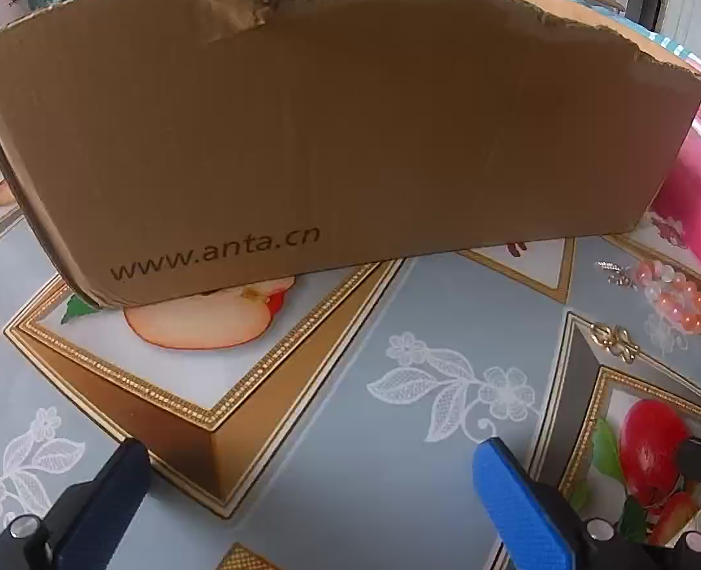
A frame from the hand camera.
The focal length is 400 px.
Which is further off, point (370, 172) or point (370, 20)? point (370, 172)
Give me the depth of point (438, 524). 9.8 cm
Depth of point (151, 106) from the viewer? 8.7 cm
whats closer to the camera point (281, 334) or point (382, 429) point (382, 429)
